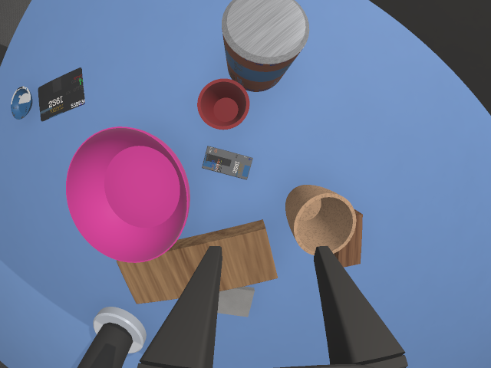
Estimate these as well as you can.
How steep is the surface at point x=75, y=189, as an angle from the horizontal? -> 81°
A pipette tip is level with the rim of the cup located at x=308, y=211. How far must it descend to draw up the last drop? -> 8.0 cm
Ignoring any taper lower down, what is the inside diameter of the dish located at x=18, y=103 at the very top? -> 4.4 cm
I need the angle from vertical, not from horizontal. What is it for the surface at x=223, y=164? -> 90°
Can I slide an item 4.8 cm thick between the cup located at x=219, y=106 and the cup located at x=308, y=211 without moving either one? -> Yes
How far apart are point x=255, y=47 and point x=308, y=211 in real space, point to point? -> 20.8 cm
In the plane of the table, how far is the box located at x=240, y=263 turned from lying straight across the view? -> 14°
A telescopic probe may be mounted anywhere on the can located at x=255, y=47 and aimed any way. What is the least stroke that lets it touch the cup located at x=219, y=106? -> 0.6 cm
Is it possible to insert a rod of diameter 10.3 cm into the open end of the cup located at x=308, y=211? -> No
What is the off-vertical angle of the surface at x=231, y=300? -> 90°
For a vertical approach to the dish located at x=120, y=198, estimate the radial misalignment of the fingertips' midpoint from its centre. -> 13.8 cm
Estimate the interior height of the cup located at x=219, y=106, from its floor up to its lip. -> 5.0 cm
